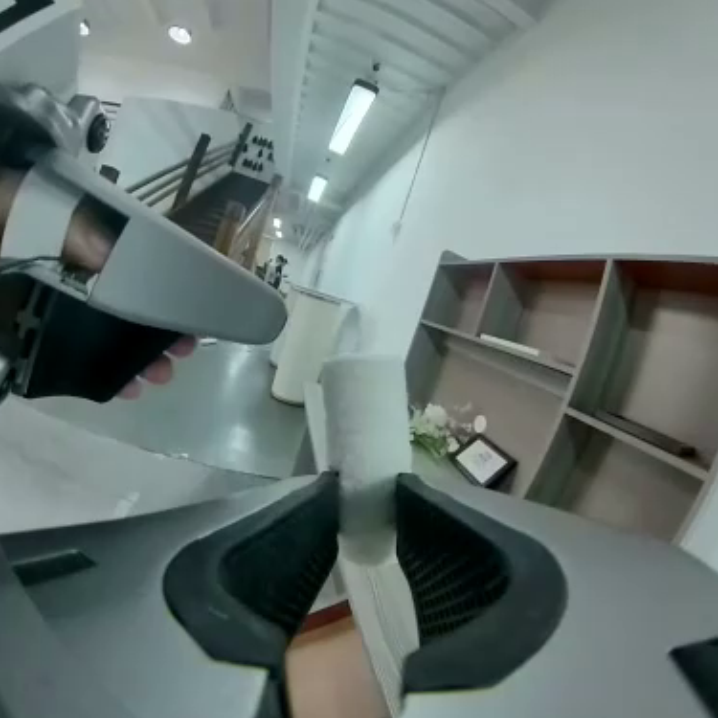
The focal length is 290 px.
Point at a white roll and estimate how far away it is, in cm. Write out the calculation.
Location: (364, 387)
Opposite edges: (330, 462), (410, 456)
Apparent size = sqrt((410 - 330)^2 + (462 - 456)^2) = 80 px
Physical size ≈ 3.3 cm
Distance from the camera = focal length * physical size / apparent size = 290 * 3.3 / 80 = 12.0 cm
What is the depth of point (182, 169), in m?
3.376
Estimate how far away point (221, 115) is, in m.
3.736
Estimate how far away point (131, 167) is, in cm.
231.0
